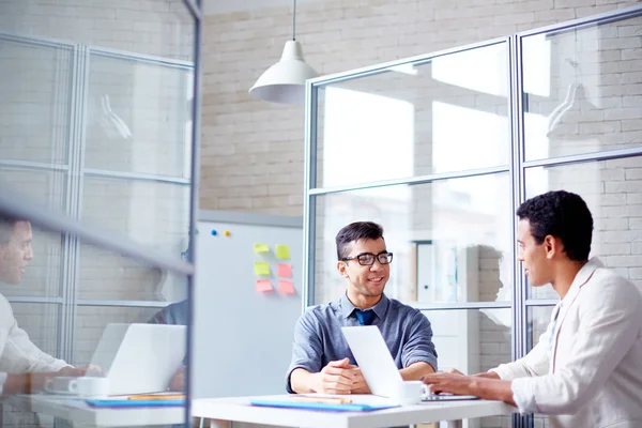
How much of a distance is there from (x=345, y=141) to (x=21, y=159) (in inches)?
119

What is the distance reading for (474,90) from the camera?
3221 mm

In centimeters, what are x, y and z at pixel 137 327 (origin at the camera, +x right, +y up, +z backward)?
(-23, -14, -100)

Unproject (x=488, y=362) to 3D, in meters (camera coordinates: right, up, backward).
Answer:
(0.66, -0.58, -3.21)

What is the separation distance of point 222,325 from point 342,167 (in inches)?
57.0

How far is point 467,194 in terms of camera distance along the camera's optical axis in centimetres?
332

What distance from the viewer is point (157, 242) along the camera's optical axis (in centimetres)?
106

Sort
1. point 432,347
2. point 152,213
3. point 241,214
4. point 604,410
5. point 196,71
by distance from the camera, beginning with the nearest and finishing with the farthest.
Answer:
point 152,213, point 196,71, point 604,410, point 432,347, point 241,214

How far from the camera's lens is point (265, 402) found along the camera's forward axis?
6.79ft

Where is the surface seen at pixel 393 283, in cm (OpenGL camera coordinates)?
(33, -31, -366)

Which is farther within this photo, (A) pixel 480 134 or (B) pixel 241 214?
(B) pixel 241 214

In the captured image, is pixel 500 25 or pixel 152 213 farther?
pixel 500 25

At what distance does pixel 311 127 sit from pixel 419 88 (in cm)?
58

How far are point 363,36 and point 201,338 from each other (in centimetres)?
233

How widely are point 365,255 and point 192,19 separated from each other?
5.49 ft

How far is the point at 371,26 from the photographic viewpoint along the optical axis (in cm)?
552

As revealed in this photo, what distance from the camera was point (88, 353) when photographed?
88 centimetres

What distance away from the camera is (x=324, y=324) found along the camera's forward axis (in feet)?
9.10

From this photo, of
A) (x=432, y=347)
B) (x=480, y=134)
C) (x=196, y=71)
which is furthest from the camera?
(x=480, y=134)

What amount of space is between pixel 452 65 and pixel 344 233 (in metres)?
0.96

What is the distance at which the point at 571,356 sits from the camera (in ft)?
7.10

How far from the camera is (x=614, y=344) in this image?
216cm
